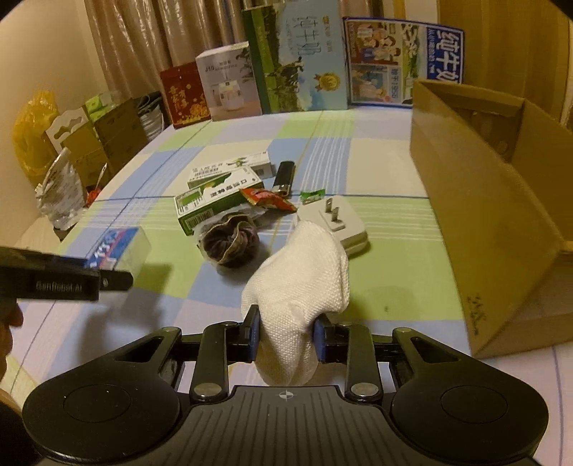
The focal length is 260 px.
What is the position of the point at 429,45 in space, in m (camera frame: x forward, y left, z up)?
(0.396, -0.317, 0.443)

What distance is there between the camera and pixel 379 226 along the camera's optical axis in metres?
0.29

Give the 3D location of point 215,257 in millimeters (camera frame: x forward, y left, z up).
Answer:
(244, 64, -8)

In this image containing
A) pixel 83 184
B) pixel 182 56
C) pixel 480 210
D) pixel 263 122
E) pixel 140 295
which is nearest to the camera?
pixel 480 210

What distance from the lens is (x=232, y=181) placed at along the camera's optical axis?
33.8cm

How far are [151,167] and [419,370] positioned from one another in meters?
0.57

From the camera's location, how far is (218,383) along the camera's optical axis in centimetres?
6.1

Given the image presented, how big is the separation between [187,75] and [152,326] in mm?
597

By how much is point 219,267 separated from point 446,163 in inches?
10.23

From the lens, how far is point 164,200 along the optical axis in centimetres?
39.7

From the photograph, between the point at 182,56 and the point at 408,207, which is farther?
the point at 182,56

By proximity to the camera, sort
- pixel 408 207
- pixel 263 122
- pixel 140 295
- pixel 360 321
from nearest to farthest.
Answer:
pixel 360 321, pixel 140 295, pixel 408 207, pixel 263 122

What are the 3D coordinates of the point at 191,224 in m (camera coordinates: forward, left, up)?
(0.319, 0.116, 0.029)

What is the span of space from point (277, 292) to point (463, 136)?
19.4 centimetres

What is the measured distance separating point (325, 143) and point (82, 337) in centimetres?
46.3

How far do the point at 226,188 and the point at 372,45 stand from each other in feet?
1.54

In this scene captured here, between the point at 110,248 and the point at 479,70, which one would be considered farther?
the point at 479,70

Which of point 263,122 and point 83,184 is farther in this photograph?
point 83,184

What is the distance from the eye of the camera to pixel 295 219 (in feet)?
1.03

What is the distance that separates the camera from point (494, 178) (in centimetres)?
13.5

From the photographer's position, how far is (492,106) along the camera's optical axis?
0.905ft

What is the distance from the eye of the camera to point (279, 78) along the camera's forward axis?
515 millimetres

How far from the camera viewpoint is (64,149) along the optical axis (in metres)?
0.80
